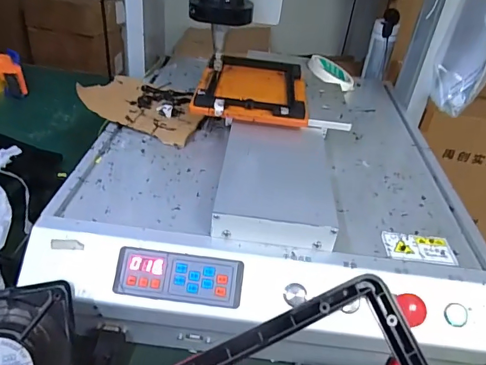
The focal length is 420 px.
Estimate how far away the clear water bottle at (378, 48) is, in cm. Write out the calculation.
Edge pixels: (391, 8), (372, 78)
True size: about 14.7 cm
Apparent size = sqrt((391 - 372)^2 + (78 - 8)^2) = 73 px
Depth = focal length * true size / apparent size = 420 * 14.7 / 73 = 84.6 cm
